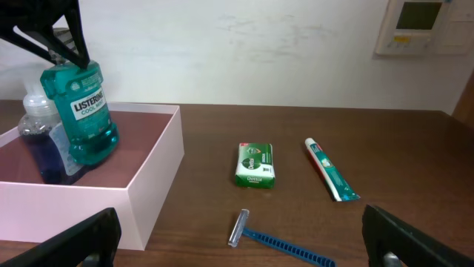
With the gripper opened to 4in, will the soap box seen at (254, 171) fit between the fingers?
Yes.

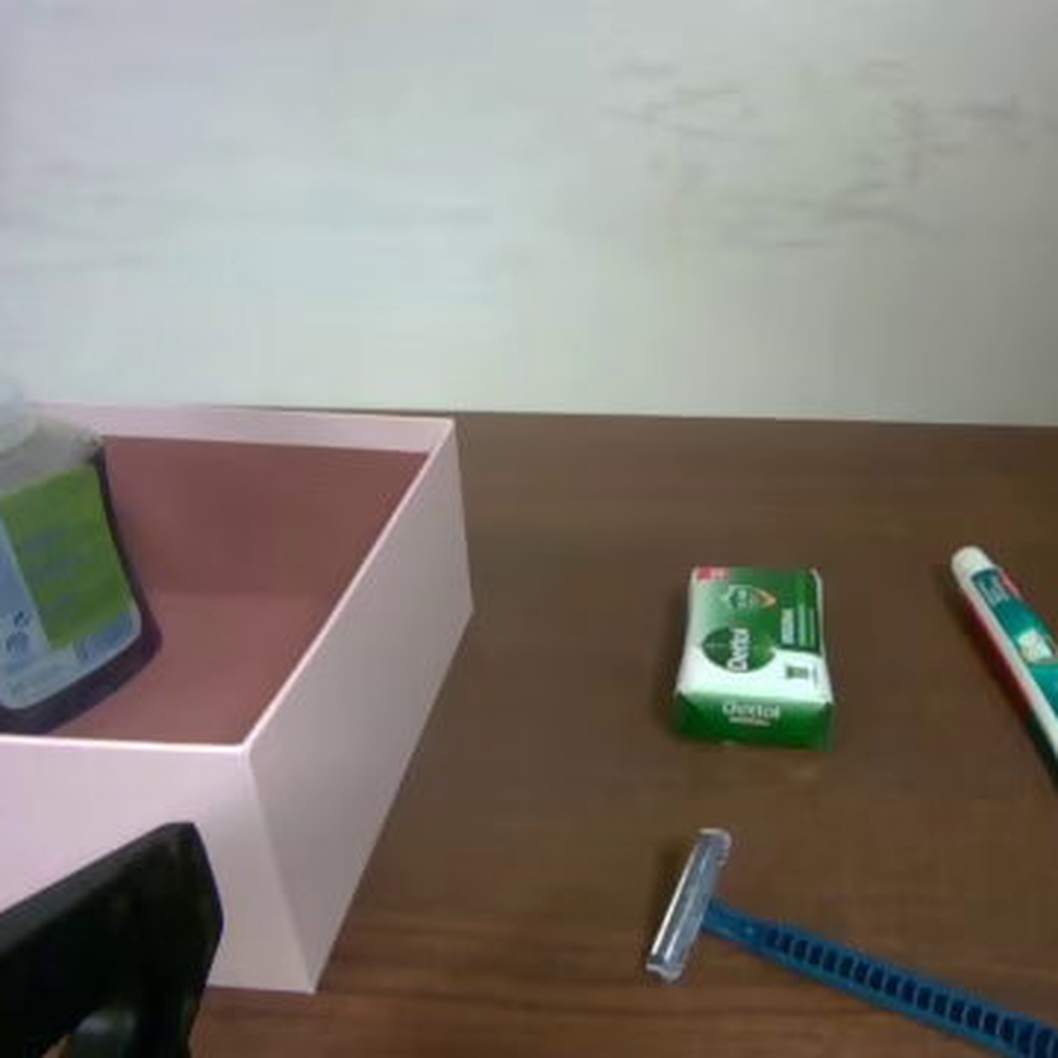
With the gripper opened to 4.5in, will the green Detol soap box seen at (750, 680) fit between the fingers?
Yes.

